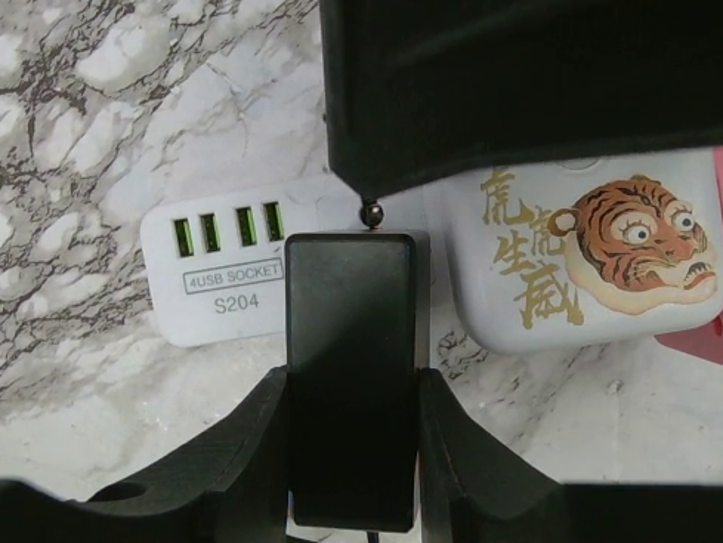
1. What's nearer the camera in this picture, pixel (414, 321) or pixel (49, 218)?
Pixel (414, 321).
2. How far away from the viewer does pixel (99, 413) sit?
Approximately 23.4 centimetres.
3. Could you estimate how far pixel (299, 486) is from the camera?
Approximately 13.4 centimetres.
4. Can you estimate how far pixel (414, 321) is from pixel (515, 37)?
Approximately 7.0 centimetres.
